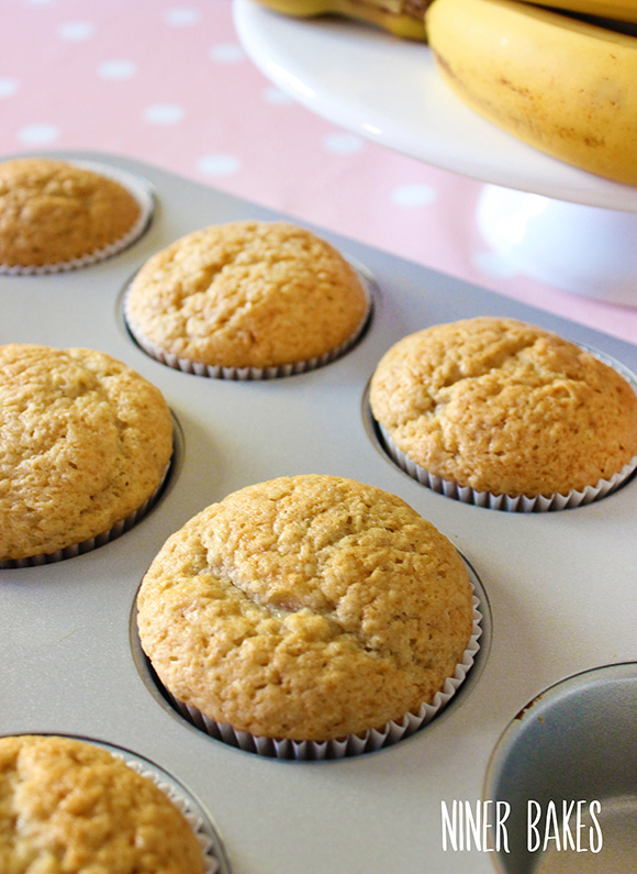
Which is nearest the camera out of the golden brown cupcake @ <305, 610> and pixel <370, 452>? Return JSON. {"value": "golden brown cupcake @ <305, 610>"}
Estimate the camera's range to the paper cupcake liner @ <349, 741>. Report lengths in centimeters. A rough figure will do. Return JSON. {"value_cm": 27}
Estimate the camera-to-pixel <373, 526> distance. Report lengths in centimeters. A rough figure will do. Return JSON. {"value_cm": 29}
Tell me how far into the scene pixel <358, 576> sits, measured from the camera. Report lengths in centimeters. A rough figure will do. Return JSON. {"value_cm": 28}
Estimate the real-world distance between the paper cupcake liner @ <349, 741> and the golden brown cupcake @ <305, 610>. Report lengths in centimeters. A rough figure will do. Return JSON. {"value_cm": 3}
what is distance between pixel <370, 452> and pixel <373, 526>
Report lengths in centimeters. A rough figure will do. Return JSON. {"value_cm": 4}
